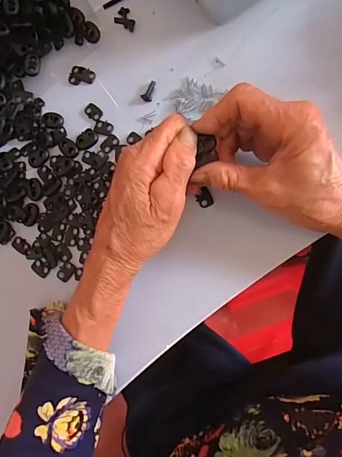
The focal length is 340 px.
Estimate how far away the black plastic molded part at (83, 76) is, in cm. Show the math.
Opposite edges: (68, 76), (96, 76)
Physical size: about 2.7 cm
Size in pixels = 96 - 68 = 28 px
Depth = focal length * physical size / size in pixels = 340 * 2.7 / 28 = 32.8 cm
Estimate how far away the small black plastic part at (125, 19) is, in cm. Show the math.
Opposite edges: (114, 17), (134, 29)
Physical size: about 2.3 cm
Size in pixels = sqrt((134 - 114)^2 + (29 - 17)^2) = 23 px
Depth = focal length * physical size / size in pixels = 340 * 2.3 / 23 = 34.0 cm
